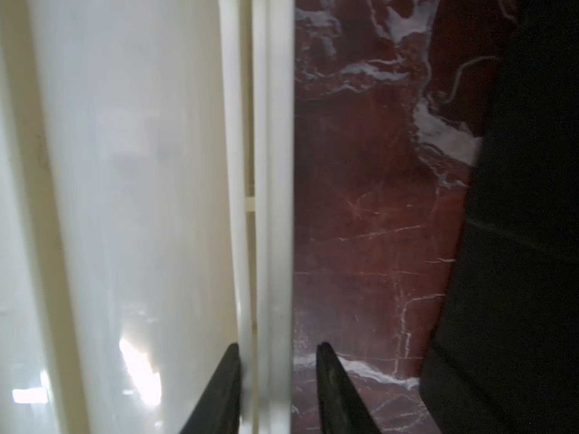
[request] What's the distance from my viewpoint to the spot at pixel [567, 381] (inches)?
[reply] Approx. 3.8 inches
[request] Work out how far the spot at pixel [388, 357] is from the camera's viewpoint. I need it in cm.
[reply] Approx. 18.1 centimeters
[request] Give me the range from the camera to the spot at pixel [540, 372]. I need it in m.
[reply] Approx. 0.107 meters
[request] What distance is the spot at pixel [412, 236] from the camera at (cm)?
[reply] Approx. 16.4 centimeters
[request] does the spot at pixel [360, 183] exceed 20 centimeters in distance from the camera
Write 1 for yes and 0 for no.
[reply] 0
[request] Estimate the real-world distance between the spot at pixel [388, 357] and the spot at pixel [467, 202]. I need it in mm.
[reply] Approx. 107 millimeters
